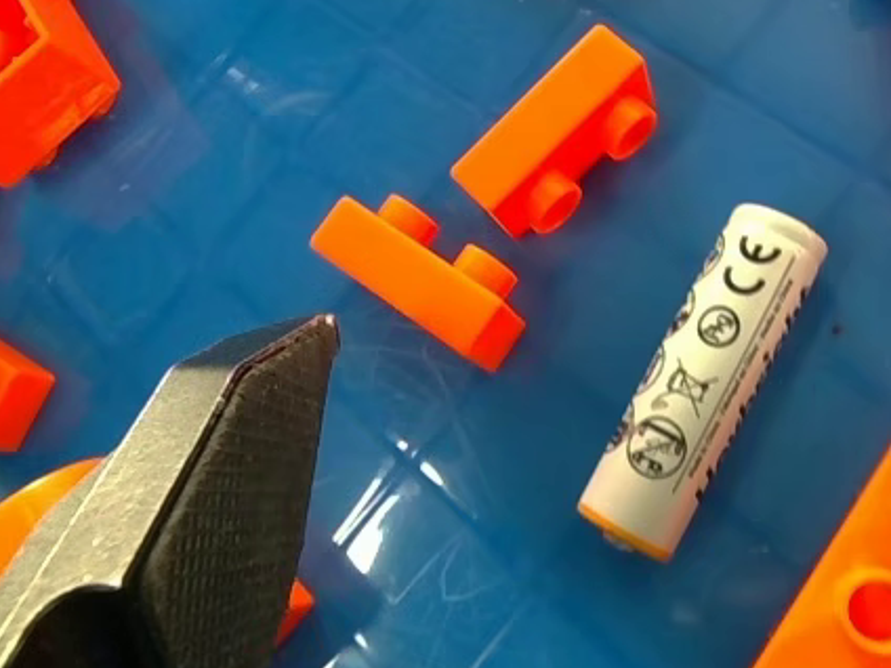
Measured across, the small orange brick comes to 0.016 metres.
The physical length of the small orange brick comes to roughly 0.033 metres.
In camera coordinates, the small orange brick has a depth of 0.126 metres.
